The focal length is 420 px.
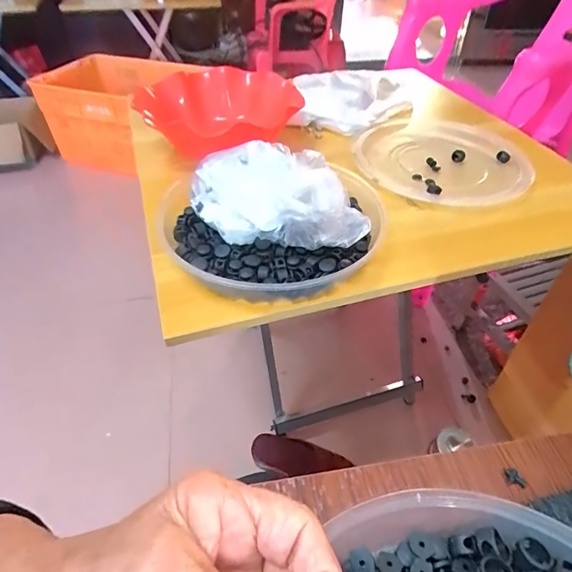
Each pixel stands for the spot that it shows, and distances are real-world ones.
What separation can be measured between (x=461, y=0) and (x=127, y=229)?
121.8 centimetres

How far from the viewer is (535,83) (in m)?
0.78

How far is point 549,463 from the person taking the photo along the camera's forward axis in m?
0.29

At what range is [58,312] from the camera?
1.62 meters

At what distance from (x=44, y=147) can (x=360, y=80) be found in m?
1.41

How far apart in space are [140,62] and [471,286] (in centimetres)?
143.7

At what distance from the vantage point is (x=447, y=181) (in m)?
0.54

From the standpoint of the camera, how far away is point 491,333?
40.12 inches

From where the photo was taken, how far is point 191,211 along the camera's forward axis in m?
0.47

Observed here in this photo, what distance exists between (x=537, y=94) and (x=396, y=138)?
379mm

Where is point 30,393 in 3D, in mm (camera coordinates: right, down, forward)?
(-1031, 434, 1688)

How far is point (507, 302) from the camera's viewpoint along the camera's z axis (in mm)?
1136

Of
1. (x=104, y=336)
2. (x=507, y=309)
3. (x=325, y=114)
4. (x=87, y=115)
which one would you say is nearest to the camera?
(x=325, y=114)

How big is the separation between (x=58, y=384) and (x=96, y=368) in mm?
156

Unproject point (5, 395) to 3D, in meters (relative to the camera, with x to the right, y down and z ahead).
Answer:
(-1.107, 0.433, 1.652)

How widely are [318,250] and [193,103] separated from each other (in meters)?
0.49

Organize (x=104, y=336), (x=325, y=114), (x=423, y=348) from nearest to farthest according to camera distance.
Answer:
(x=325, y=114), (x=423, y=348), (x=104, y=336)

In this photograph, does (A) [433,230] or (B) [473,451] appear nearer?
(B) [473,451]

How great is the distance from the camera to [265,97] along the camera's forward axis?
65.2 cm

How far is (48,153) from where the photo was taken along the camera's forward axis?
5.458ft

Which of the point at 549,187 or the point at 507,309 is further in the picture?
the point at 507,309

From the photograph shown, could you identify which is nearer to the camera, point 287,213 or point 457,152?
point 287,213

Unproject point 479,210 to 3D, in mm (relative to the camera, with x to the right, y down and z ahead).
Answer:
(229, -90, 496)
